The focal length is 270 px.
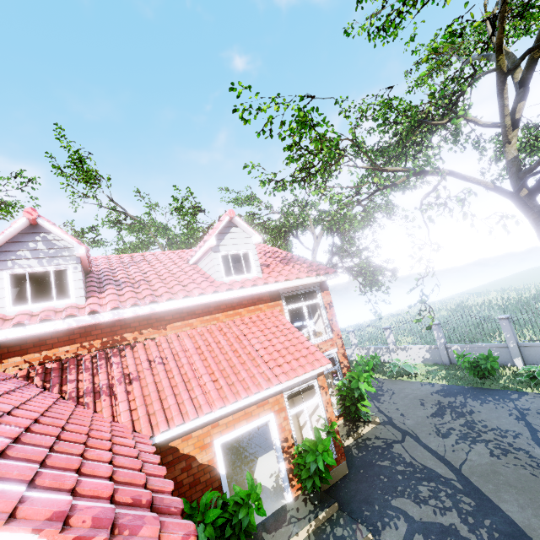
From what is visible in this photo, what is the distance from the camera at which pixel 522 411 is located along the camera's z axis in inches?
369

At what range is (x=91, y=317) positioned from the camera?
7.28 m

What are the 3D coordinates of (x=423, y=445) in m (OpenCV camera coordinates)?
(4.98, 5.72, 8.77)

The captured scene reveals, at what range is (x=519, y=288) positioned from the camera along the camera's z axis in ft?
115

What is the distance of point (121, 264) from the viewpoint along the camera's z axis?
37.1ft

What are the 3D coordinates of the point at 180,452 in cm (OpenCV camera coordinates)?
(-208, 423, 625)

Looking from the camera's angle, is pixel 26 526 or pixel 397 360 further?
pixel 397 360

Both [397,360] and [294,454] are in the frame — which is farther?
[397,360]

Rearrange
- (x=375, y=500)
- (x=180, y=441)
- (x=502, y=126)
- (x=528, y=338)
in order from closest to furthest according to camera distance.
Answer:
(x=180, y=441)
(x=375, y=500)
(x=502, y=126)
(x=528, y=338)

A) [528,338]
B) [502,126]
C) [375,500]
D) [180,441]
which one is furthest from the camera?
[528,338]

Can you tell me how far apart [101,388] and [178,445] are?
2.35 m

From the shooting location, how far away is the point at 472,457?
303 inches

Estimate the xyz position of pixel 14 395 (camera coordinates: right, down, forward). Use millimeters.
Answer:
(-4815, 2364, 5094)

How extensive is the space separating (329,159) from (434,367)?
545 inches

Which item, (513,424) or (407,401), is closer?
(513,424)

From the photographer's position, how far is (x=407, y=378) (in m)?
15.1

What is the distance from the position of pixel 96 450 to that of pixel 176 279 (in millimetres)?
6814

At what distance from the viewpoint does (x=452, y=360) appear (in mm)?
15242

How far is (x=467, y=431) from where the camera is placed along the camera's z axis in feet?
29.4

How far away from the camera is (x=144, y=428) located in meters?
5.89

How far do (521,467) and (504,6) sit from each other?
13154 mm

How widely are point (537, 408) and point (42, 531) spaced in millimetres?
13424

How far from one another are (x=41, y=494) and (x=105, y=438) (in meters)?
2.59
